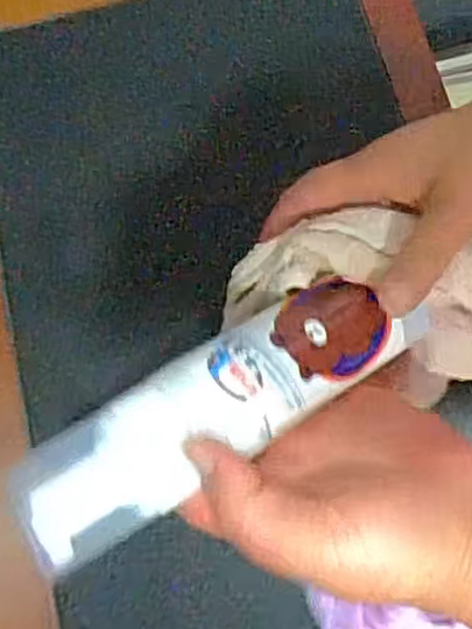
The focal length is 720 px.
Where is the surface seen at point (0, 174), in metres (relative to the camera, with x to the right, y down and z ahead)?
(-0.183, -0.113, 0.584)

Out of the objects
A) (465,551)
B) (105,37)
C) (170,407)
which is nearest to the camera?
(465,551)

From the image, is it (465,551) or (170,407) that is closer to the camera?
(465,551)

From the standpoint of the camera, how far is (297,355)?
31.4cm

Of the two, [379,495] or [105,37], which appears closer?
[379,495]

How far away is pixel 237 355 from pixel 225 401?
1.8 cm

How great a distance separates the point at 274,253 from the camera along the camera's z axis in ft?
1.126

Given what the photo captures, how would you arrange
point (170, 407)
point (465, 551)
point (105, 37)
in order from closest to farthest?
1. point (465, 551)
2. point (170, 407)
3. point (105, 37)

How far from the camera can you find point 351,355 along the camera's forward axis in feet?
1.033

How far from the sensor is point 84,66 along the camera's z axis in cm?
58.1

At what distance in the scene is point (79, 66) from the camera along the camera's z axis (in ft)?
1.907

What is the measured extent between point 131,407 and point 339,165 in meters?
0.148

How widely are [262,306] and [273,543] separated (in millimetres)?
109

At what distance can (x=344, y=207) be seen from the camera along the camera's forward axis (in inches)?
13.54

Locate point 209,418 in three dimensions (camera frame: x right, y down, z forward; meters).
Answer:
(-0.009, 0.038, 0.299)

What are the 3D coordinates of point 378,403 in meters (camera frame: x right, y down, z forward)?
(0.063, 0.037, 0.325)

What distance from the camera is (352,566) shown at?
260 mm

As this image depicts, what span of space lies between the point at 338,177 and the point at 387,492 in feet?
0.486

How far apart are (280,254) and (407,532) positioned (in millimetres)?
133

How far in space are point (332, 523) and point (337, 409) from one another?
0.223ft

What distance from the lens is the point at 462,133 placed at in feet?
1.102

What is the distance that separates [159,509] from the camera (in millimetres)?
298
